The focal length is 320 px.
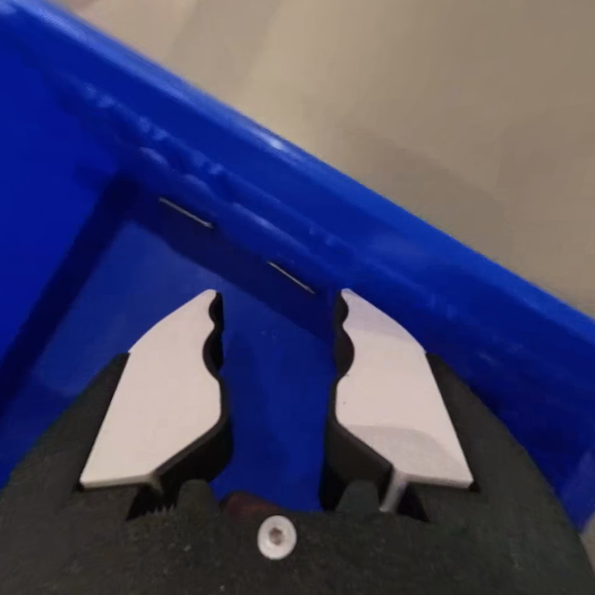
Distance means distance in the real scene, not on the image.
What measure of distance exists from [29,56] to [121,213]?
80 millimetres

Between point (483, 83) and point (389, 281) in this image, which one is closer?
point (389, 281)

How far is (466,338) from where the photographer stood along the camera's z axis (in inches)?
4.68

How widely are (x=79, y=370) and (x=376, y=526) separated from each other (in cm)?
19.4

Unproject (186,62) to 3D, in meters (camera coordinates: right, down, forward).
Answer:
(-0.067, -0.138, 0.194)

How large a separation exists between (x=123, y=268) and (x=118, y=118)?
8.9 centimetres

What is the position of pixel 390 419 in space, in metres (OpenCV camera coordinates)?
(0.021, 0.028, 0.072)

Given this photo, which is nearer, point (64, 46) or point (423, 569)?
point (423, 569)

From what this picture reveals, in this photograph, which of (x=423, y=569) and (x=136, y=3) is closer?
(x=423, y=569)

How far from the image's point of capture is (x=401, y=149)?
19.0cm

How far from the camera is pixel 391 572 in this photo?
0.143ft

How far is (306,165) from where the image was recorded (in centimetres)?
8.4

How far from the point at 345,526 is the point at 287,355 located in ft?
0.436

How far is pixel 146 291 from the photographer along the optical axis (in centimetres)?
18.3

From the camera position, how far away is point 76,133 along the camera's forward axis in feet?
0.511

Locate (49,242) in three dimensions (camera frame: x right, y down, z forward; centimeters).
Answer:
(-13.9, -2.9, 17.2)

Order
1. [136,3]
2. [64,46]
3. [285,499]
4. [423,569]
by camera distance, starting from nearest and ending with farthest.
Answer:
1. [423,569]
2. [64,46]
3. [285,499]
4. [136,3]

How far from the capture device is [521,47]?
7.63 inches

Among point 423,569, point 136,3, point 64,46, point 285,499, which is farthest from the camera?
point 136,3

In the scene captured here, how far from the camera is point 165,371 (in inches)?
3.24

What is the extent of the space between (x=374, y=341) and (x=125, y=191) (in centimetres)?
17.2

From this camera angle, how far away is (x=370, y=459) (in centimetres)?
6.4

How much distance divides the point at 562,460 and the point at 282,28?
26.3 cm
